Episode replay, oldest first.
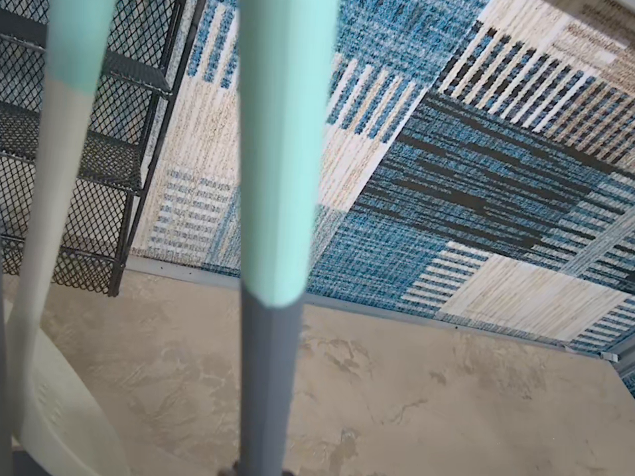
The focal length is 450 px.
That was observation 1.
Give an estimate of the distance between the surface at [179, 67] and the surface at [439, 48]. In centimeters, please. Roughly 22.0 cm.
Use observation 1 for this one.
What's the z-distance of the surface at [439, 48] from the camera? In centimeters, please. Roughly 39.4 cm.
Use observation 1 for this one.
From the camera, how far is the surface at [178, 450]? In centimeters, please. Roughly 34.3 cm.
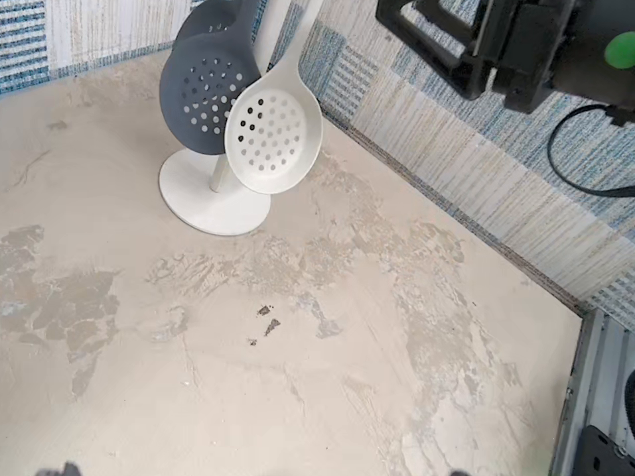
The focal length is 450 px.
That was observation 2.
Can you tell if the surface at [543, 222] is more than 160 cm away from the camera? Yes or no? No.
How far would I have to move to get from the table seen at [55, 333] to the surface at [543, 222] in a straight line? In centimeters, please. Roughly 64.4 cm.
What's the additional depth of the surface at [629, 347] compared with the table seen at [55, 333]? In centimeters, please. Roughly 30.9 cm.
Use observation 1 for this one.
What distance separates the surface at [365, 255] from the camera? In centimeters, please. Roughly 54.9 cm.
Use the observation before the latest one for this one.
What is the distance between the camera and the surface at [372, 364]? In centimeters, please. Roughly 51.2 cm.
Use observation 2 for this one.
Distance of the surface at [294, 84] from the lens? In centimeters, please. Roughly 39.1 cm.
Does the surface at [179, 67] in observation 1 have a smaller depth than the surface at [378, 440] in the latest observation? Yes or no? Yes.
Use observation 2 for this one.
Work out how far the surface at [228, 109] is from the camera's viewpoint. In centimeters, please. Roughly 40.2 cm.
